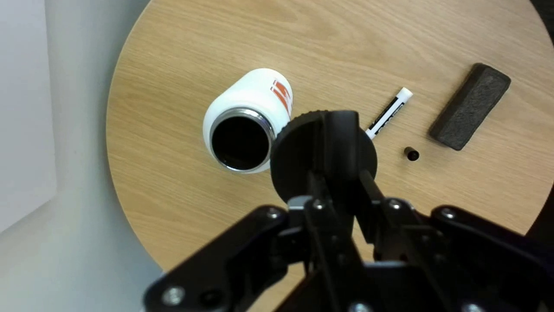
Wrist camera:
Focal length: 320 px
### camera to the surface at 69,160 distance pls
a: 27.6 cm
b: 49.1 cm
b

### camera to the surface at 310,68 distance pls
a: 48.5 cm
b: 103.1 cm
a

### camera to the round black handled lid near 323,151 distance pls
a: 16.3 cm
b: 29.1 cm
a

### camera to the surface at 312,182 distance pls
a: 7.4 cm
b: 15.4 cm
b

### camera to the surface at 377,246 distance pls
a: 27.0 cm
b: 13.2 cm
b

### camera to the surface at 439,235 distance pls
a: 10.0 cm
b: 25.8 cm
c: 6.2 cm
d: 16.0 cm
a

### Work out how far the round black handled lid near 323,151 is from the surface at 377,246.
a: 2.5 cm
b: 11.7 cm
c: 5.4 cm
c

